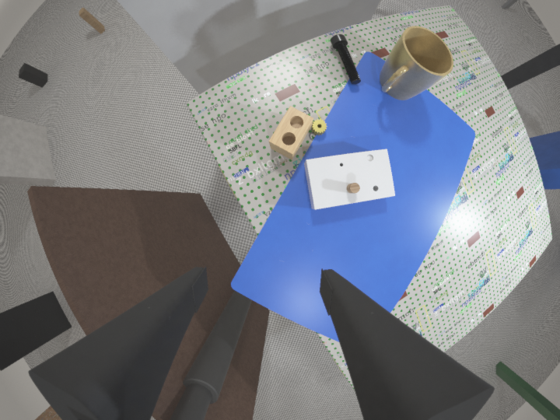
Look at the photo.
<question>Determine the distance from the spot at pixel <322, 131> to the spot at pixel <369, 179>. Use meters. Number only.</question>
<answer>0.111</answer>
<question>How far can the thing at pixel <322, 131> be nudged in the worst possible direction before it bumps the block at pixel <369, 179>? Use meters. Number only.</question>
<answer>0.045</answer>
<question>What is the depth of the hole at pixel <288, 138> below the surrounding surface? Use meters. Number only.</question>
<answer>0.024</answer>
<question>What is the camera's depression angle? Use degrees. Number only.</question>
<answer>87</answer>
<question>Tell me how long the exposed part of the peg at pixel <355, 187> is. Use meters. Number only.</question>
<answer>0.021</answer>
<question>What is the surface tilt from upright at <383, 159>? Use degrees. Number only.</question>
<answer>90</answer>
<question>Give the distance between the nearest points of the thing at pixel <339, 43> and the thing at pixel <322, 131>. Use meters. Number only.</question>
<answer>0.096</answer>
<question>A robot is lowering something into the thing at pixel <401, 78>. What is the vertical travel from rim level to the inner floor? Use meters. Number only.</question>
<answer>0.126</answer>
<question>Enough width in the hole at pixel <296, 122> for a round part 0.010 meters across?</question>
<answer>Yes</answer>
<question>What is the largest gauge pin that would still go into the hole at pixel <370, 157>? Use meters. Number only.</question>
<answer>0.011</answer>
